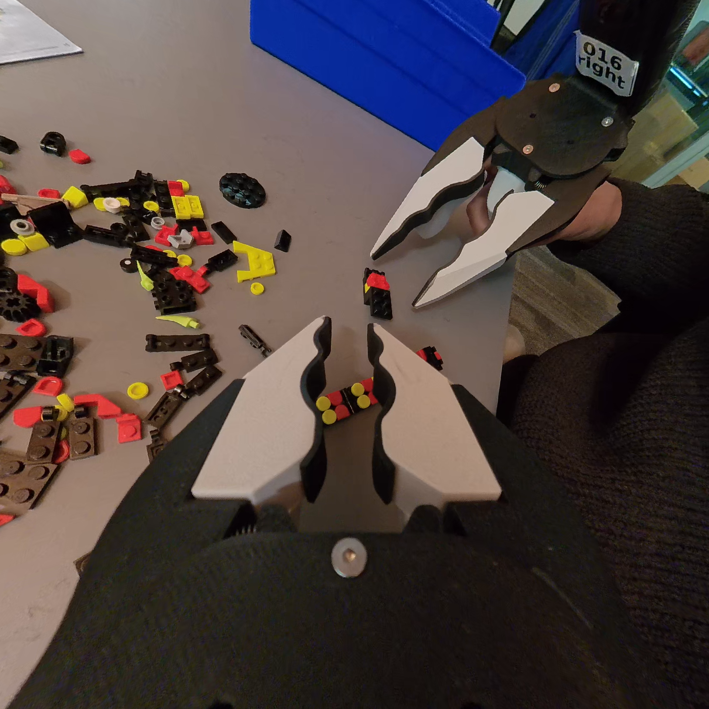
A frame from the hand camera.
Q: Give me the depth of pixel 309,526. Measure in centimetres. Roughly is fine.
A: Roughly 15 centimetres from the viewpoint.
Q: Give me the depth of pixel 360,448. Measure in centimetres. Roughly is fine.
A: Roughly 17 centimetres from the viewpoint.
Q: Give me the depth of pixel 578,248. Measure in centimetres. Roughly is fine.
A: Roughly 29 centimetres from the viewpoint.
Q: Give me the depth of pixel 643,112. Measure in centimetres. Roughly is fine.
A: Roughly 294 centimetres from the viewpoint.
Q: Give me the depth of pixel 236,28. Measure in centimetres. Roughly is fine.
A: Roughly 31 centimetres from the viewpoint.
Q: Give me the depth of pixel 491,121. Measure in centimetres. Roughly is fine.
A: Roughly 20 centimetres from the viewpoint.
